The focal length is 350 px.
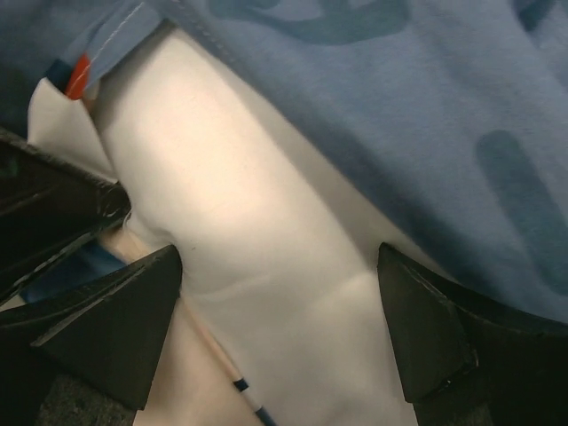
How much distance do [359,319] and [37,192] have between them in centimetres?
12.6

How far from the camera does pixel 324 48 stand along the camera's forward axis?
109mm

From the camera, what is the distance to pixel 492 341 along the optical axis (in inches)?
2.53

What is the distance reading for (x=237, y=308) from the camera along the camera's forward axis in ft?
0.466

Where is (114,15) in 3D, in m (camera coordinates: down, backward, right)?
(-0.071, -0.124, -0.064)

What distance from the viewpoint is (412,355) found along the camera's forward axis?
0.353ft

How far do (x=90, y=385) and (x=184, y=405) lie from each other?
70mm

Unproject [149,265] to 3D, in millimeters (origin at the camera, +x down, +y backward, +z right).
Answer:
(18, -118, -48)

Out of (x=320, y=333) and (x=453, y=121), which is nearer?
(x=453, y=121)

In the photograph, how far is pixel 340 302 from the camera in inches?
5.55

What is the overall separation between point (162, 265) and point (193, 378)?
5.2 centimetres

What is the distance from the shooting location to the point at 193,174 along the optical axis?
134 mm

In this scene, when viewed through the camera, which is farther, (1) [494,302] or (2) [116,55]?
(2) [116,55]

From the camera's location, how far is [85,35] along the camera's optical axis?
0.126m

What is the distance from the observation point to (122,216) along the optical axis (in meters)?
0.145

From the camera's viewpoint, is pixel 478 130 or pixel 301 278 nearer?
pixel 478 130

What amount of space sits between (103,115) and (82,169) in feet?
0.076
